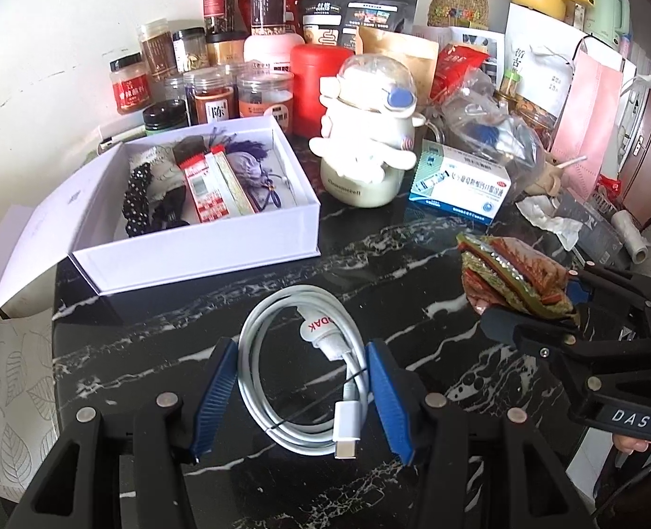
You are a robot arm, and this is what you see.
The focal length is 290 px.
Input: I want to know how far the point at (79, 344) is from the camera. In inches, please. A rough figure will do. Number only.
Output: 7
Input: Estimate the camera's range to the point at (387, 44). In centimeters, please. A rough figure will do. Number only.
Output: 35
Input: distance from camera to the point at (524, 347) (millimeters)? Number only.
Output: 107
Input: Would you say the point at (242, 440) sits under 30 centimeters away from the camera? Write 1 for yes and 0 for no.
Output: 1
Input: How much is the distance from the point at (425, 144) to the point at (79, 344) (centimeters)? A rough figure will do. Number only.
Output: 43
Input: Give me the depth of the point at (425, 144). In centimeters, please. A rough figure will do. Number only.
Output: 32
